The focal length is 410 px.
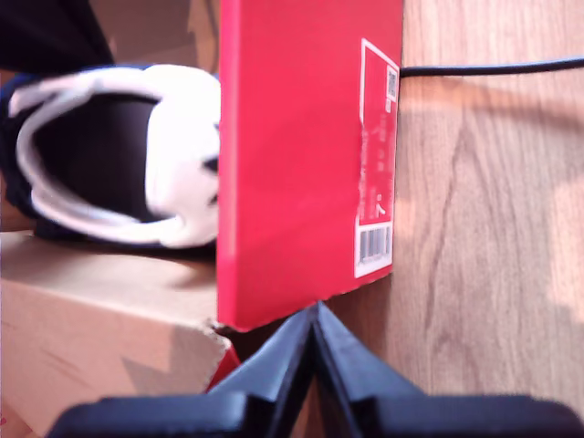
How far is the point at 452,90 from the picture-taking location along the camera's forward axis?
0.18 m

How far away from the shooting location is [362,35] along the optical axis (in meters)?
0.14

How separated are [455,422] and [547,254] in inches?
5.23

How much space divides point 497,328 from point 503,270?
0.080 feet

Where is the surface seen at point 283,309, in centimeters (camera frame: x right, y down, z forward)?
(-0.5, 2.2, 11.1)

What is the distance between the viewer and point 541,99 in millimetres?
161

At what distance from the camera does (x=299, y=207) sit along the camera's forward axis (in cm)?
11.7

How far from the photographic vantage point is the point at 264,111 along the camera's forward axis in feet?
0.33

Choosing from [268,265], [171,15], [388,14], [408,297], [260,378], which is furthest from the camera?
[171,15]

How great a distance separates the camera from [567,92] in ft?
0.51

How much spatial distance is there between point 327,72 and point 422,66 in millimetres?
81

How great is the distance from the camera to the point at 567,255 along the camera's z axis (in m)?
0.16

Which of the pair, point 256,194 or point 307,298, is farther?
point 307,298

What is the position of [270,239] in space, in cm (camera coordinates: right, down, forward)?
(-0.8, 0.3, 10.6)

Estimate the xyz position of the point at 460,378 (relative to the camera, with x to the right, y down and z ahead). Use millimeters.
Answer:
(68, 65, 179)

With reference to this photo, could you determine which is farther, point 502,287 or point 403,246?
point 403,246

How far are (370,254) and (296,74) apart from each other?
0.259 feet

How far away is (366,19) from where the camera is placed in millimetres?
146

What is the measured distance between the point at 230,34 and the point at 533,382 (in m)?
0.17

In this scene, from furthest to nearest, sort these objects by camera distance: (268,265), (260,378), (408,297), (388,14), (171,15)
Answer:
(171,15), (408,297), (388,14), (268,265), (260,378)

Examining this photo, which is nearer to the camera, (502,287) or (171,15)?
(502,287)

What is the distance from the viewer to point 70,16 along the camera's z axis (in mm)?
169

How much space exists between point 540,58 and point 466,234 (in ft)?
0.24
